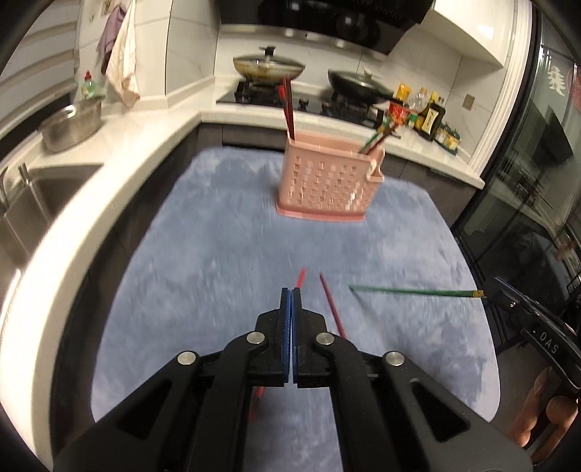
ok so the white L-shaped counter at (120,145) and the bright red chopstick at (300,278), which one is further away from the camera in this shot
white L-shaped counter

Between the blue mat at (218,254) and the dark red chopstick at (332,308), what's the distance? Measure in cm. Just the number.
19.0

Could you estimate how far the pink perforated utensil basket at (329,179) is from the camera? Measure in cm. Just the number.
36.4

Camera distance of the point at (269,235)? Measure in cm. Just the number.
37.7

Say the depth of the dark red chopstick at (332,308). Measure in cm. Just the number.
30.3

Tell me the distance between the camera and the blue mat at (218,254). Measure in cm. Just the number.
33.2

